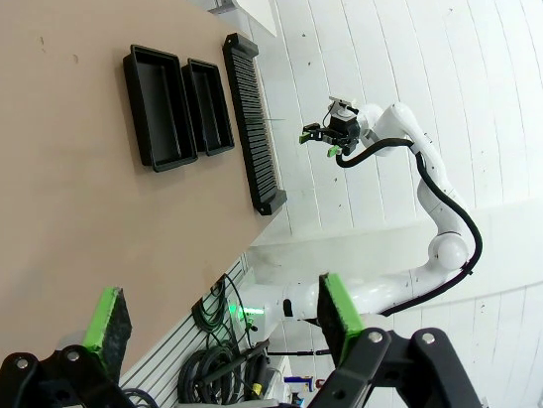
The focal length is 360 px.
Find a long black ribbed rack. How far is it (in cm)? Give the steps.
Pixel: (239, 51)
Opposite edges: (237, 34), (272, 214)
Size in the image = √((272 − 237)² + (214 − 34)²) = 183 px
Real size ≈ 47.2 cm
Distance from the camera = focal length × real size / size in the image = 360 × 47.2 / 183 = 92.9 cm
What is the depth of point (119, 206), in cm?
45.7
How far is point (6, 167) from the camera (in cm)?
30.2
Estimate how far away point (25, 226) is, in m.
0.31
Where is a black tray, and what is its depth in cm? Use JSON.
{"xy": [151, 70], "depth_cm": 56.6}
